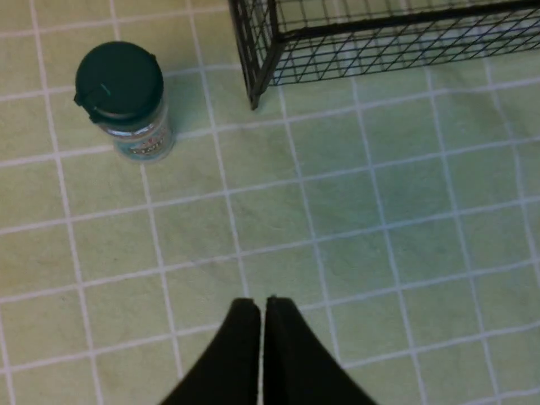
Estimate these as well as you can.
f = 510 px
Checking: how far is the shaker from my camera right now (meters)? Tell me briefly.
Approximately 0.211 m.

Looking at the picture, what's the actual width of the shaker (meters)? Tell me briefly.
Something like 0.034 m.

